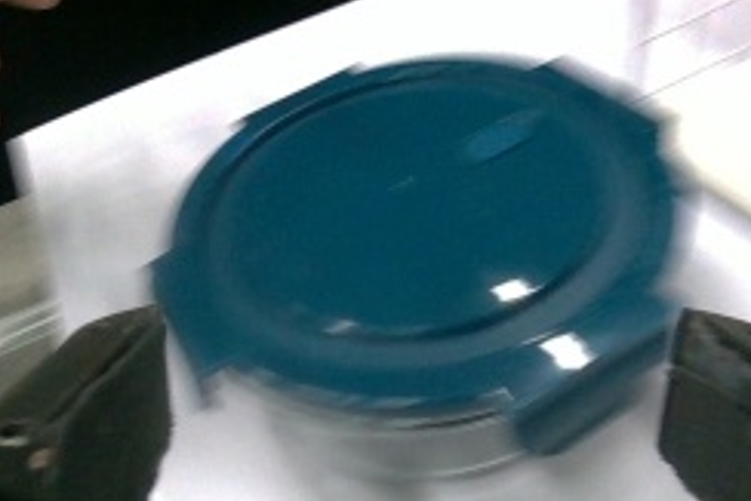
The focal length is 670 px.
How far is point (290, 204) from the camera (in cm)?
19.5
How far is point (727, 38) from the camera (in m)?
0.303
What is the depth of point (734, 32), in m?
0.304
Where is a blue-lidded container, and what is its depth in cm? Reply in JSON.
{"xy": [410, 262], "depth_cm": 17.1}
